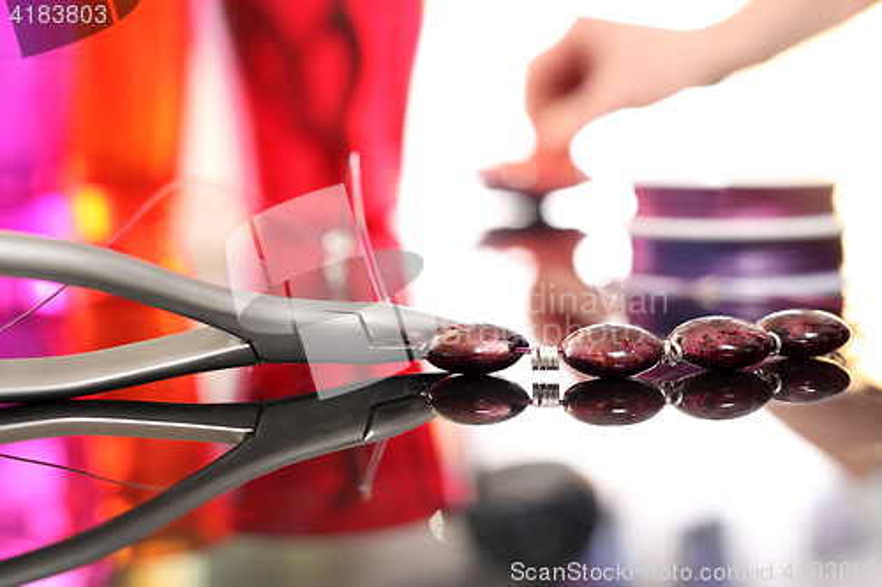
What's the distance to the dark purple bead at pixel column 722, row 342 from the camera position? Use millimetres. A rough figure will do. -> 174 mm
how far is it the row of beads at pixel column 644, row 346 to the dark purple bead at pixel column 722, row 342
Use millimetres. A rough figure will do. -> 14 mm
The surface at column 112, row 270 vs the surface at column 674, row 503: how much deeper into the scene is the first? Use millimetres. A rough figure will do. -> 29 mm
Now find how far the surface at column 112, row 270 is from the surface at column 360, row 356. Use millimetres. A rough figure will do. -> 46 mm
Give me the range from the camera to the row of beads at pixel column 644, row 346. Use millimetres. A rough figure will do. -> 171 mm
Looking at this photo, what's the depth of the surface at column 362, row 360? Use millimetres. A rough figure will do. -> 185 mm
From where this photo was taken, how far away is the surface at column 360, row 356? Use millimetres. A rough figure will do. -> 184 mm
